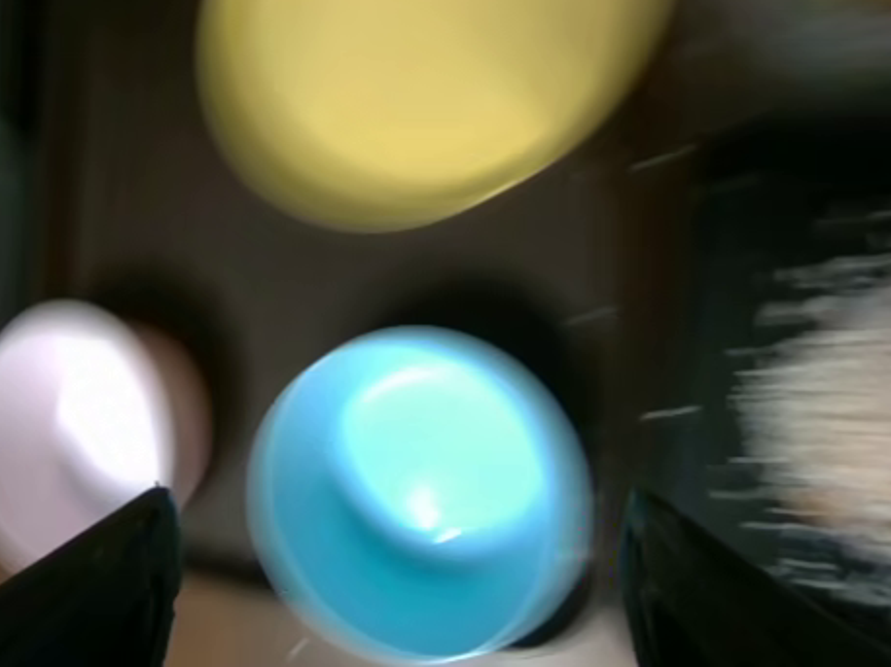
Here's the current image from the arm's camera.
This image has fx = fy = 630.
### So, are my fingers currently left of the light blue bowl near (419,475)?
Yes.

### Express, in the camera's frame, the shift needed to bring the yellow plate near (405,82) to the location of the light blue bowl near (419,475): left/right, up/down, forward/back.
0.6 cm right, 17.3 cm down, 0.6 cm back.

